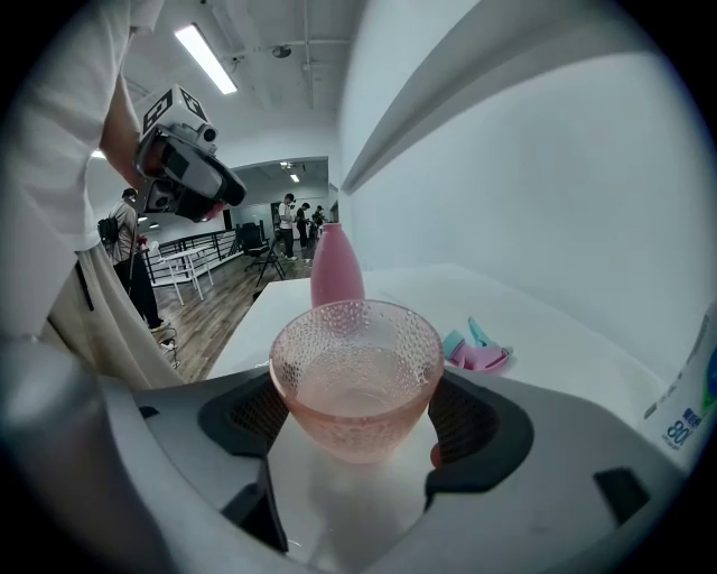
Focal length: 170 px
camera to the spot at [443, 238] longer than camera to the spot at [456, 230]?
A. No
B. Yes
B
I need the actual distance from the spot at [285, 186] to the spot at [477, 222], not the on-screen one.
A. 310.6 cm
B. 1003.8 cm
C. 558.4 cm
C
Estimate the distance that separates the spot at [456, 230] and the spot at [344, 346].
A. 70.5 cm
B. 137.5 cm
A
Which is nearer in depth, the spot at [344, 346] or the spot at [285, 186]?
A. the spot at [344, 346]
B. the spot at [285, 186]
A
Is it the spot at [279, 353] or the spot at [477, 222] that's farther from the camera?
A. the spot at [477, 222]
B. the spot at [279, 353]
A
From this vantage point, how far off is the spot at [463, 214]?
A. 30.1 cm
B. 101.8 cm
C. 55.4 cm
C
